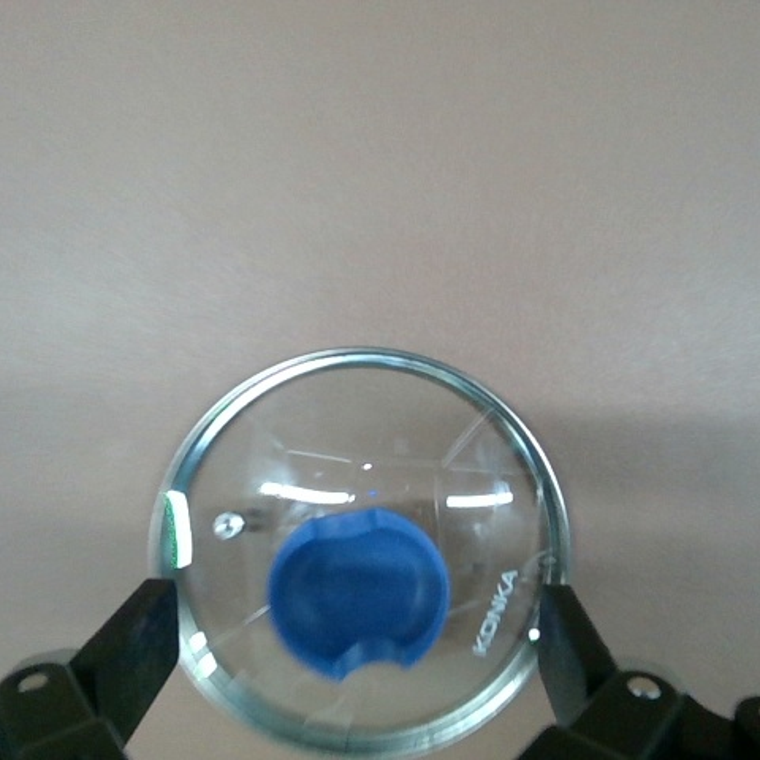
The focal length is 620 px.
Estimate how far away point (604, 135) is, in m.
0.260
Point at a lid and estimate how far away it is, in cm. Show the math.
Position in the image: (363, 475)
Opposite edges: (151, 552), (569, 552)
Size in pixels = 569 − 151 = 418 px
Real size ≈ 17.8 cm
Depth = focal length × real size / size in pixels = 620 × 17.8 / 418 = 26.4 cm
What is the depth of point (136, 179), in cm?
25.8
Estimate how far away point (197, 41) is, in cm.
25.7
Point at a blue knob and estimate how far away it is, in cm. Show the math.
Position in the image: (360, 596)
Opposite edges: (268, 610), (448, 574)
Size in pixels = √((448 − 268)² + (610 − 574)²) = 184 px
Real size ≈ 6.4 cm
Depth = focal length × real size / size in pixels = 620 × 6.4 / 184 = 21.6 cm
